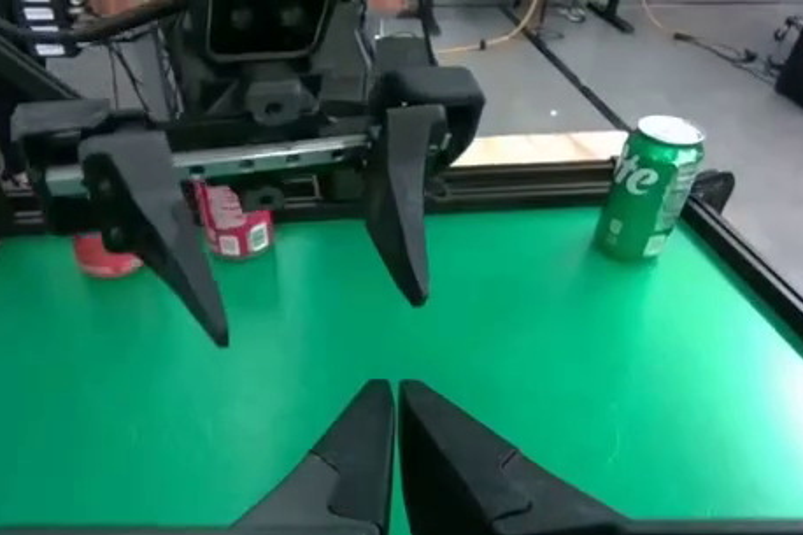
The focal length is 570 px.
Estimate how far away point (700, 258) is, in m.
0.554
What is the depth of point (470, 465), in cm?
7.1
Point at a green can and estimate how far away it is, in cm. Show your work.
Position in the image: (663, 149)
Endpoints: (621, 258), (676, 117)
Apparent span = sqrt((676 - 621)**2 + (258 - 117)**2) = 151 px
Actual span ~ 13.0 cm
Depth = focal length * actual span / apparent span = 570 * 13.0 / 151 = 49.1 cm
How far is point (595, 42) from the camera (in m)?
3.616
